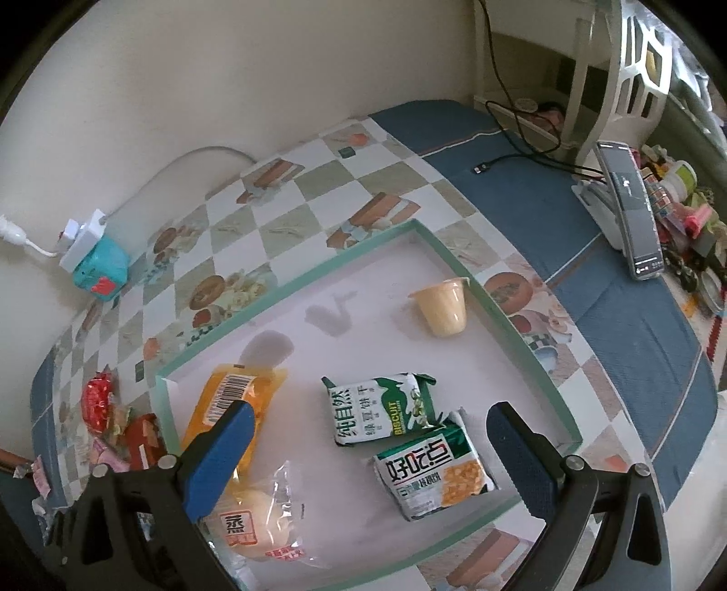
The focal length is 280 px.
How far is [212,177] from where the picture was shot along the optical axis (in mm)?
346

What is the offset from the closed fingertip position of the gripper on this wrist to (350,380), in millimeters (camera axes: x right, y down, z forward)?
(-15, 9, 82)

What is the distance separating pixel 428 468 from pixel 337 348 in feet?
0.380

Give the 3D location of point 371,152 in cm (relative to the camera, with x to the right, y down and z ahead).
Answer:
(0.4, -22.4, 32.6)

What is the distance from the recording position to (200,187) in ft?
1.135

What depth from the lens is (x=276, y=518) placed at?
0.146m

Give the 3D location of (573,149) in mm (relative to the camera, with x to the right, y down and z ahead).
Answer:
(321, -268, 287)

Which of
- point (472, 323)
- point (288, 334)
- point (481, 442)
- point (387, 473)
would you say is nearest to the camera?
point (387, 473)

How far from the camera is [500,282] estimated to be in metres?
0.226

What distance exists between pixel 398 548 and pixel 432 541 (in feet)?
0.084

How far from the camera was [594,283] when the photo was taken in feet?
0.690

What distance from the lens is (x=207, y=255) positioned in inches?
11.70

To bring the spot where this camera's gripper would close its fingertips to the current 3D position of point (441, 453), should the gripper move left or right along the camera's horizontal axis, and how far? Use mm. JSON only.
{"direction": "right", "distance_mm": 44}

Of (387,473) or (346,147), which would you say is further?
(346,147)

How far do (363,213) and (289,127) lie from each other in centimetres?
23.2

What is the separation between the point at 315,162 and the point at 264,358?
270mm

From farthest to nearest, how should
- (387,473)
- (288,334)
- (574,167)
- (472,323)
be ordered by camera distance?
(574,167) > (288,334) > (472,323) > (387,473)

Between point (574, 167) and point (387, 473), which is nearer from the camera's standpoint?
point (387, 473)

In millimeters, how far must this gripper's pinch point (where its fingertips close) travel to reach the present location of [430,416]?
65

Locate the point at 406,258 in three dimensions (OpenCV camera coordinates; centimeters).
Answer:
(3.4, -5.5, 24.6)

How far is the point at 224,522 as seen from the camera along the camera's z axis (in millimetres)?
134

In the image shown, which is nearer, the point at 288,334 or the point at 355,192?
the point at 288,334

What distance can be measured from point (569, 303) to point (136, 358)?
0.476m

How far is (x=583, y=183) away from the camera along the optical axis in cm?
24.8

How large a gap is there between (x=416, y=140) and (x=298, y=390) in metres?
0.349

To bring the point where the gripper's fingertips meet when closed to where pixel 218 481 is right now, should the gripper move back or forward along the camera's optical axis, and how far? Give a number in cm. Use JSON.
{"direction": "back", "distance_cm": 5.8}

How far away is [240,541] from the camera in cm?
12.4
